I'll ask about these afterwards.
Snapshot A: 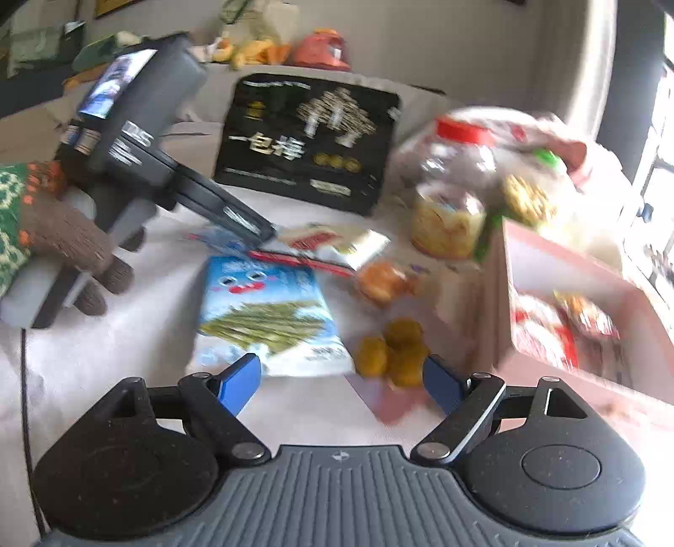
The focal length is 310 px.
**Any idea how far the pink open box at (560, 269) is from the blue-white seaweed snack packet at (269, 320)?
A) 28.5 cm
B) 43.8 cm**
A

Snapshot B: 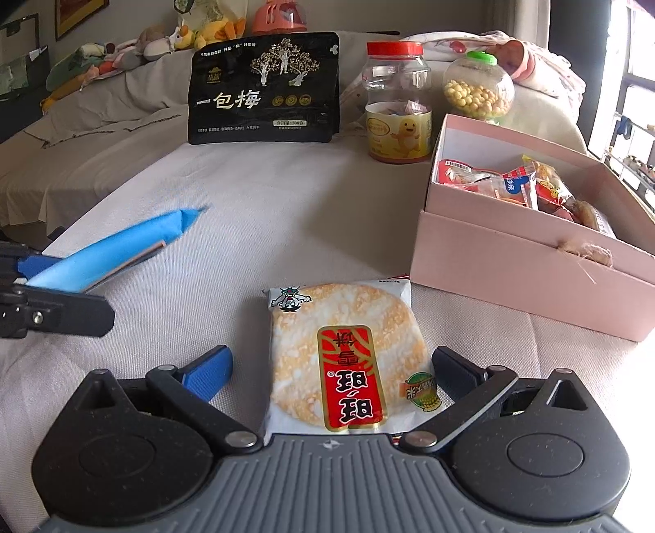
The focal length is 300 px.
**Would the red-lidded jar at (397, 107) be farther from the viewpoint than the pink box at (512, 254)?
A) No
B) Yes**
B

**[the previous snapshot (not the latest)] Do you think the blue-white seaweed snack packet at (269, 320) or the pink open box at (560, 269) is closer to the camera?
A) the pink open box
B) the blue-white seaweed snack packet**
B

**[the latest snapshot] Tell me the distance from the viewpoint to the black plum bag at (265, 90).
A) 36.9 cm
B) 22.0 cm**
A

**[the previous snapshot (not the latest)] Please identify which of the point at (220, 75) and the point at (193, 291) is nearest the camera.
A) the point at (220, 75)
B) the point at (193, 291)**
B

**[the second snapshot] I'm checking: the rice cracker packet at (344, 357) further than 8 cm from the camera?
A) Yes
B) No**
A

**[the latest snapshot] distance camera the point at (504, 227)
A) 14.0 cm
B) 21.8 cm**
A

